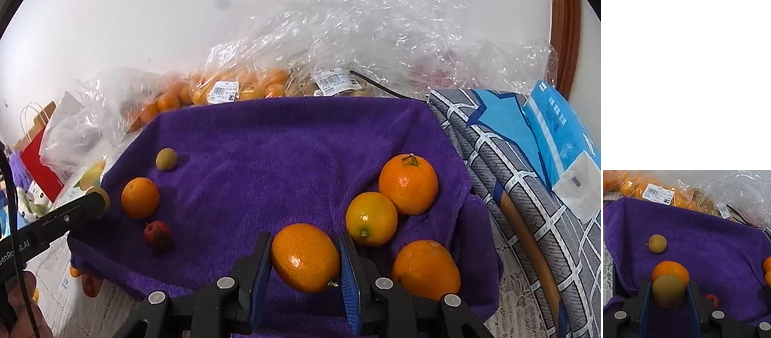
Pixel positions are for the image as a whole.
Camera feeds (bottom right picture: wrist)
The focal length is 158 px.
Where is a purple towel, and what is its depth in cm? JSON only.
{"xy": [696, 242], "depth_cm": 26.3}
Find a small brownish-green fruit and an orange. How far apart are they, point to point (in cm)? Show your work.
Small brownish-green fruit: pixel (668, 291), depth: about 11.1 cm
Orange: pixel (670, 270), depth: about 15.7 cm
Offset in the image plane: about 0.8 cm
Depth offset = 15.7 - 11.1 = 4.6 cm
Total distance = sqrt(offset in the image plane^2 + depth offset^2) = sqrt(0.8^2 + 4.6^2) = 4.7 cm
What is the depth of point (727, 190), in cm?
37.8
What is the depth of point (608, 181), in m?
0.29
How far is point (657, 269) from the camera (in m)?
0.16
